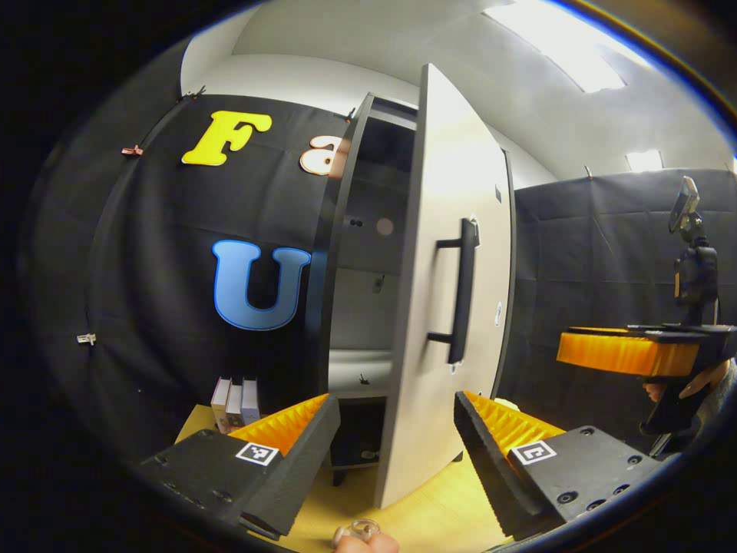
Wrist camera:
**Question:** Measured from the camera, is the spot at [281, 209] farther than the grey shelf near [358, 369]?
**Answer:** Yes.

**Question:** what is distance of the spot at [282, 137] to the camera
**Answer:** Approximately 78.0 cm.

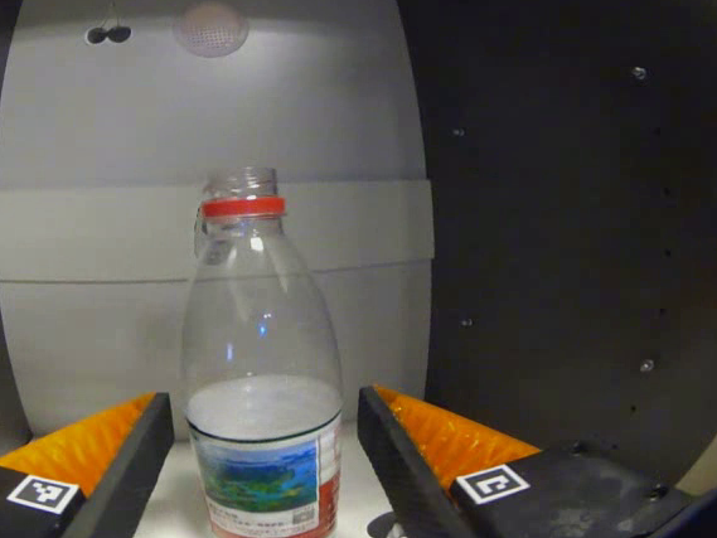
**Question:** Measured from the camera, is the cabinet near [208, 124] farther than the spot at [371, 121]?
**Answer:** No.

**Question:** what is distance of the spot at [485, 105] to the camera
**Answer:** Approximately 26.3 cm.

